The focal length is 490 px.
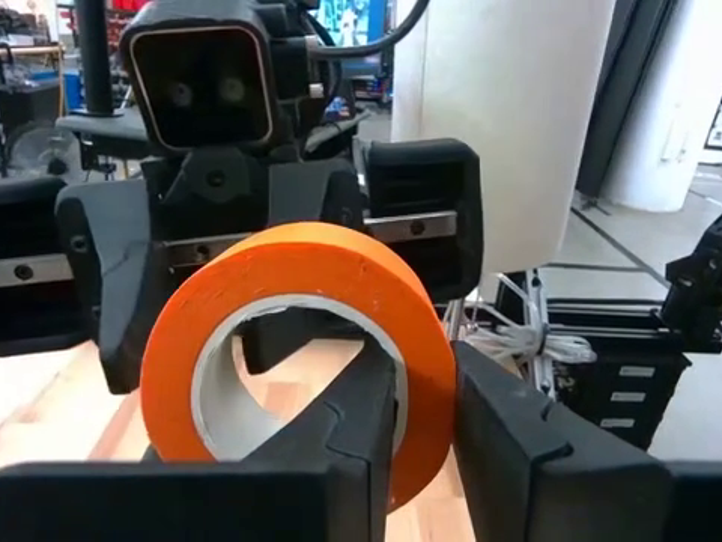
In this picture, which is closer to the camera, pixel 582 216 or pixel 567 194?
pixel 567 194

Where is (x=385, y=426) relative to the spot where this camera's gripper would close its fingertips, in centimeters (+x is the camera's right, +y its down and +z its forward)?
(-1.0, 0.4, -3.4)

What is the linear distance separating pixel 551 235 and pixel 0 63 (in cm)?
427.0

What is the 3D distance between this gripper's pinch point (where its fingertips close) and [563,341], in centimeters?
43.3

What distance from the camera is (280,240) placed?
93 millimetres

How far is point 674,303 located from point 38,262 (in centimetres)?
65.5

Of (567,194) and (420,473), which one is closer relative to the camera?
(420,473)

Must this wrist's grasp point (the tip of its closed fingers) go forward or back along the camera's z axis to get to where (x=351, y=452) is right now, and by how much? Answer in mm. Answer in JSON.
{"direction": "back", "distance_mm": 49}

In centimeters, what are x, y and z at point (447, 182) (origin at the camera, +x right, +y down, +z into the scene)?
(3.3, -3.4, 18.6)

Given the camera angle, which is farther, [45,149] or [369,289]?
[45,149]

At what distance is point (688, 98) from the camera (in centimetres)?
353.8

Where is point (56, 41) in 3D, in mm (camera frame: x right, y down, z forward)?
(-2234, -1685, 3623)

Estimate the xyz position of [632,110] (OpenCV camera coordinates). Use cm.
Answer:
(212.4, -125.4, 373.0)

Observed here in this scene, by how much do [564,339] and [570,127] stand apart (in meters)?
0.237

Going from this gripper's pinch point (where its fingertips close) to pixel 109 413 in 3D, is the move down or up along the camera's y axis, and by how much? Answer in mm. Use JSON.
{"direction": "down", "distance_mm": 109}

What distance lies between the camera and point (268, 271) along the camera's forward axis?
92mm

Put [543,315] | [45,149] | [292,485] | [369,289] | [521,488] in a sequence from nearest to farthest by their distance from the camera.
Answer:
[292,485]
[521,488]
[369,289]
[543,315]
[45,149]

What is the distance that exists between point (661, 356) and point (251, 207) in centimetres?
58.8

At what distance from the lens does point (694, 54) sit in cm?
343.9

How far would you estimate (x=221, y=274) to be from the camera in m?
0.092

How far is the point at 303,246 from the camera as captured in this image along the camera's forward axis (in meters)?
0.090

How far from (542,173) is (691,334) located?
1.288 feet

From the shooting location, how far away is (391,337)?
93 mm

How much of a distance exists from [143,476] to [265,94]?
0.158 metres

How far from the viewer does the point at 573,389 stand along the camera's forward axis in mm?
596

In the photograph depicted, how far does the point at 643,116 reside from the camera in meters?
3.708

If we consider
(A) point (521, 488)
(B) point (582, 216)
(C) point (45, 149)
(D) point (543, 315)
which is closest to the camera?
(A) point (521, 488)
